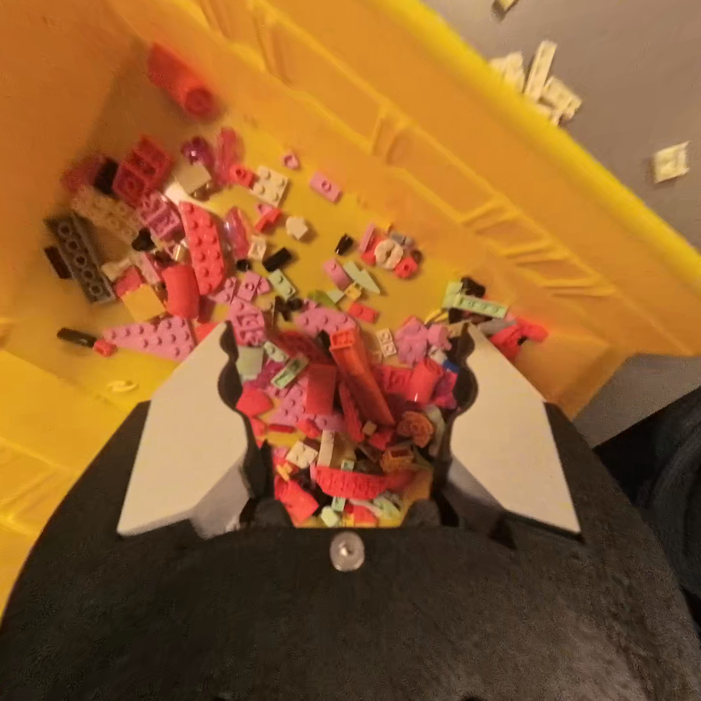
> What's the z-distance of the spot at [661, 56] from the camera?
15.8 centimeters
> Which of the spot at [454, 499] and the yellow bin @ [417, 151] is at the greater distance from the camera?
the yellow bin @ [417, 151]
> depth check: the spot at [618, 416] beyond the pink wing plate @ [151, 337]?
yes
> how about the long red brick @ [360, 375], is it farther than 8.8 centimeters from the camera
yes
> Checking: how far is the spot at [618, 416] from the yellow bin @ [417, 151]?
22.5 centimeters
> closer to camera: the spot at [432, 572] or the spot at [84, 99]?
the spot at [432, 572]
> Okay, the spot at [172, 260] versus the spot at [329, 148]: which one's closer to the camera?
the spot at [329, 148]
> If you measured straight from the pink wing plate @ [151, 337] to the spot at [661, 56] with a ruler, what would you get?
31.8 centimeters
